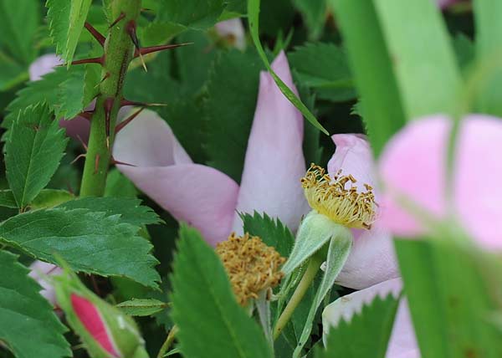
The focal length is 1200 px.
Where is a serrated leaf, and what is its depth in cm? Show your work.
Position in the image: (231, 109)
Edge pixels: (224, 171), (238, 51)
Size in the image = √((238 - 224)² + (171 - 51)²) = 121 px
True size ≈ 3.0 cm
Distance = focal length × true size / size in the image = 1200 × 3.0 / 121 = 29.8 cm
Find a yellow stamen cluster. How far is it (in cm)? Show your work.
Position in the image: (339, 198)
Edge pixels: (304, 176), (374, 219)
Size in the image = √((374 - 304)² + (219 - 176)²) = 82 px
True size ≈ 1.7 cm
Distance = focal length × true size / size in the image = 1200 × 1.7 / 82 = 24.9 cm
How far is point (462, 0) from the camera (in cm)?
38.5
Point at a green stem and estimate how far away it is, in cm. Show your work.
Position in the image: (299, 293)
Edge pixels: (274, 338), (320, 254)
Size in the image = √((320 - 274)² + (338 - 254)²) = 96 px
True size ≈ 1.8 cm
Distance = focal length × true size / size in the image = 1200 × 1.8 / 96 = 22.5 cm
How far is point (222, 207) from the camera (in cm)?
27.2
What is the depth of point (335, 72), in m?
0.328
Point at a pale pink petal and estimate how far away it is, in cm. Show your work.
Position in the image: (274, 154)
Edge pixels: (272, 216), (282, 52)
Size in the image = √((282 - 272)² + (216 - 52)²) = 164 px
True size ≈ 3.7 cm
Distance = focal length × true size / size in the image = 1200 × 3.7 / 164 = 27.1 cm
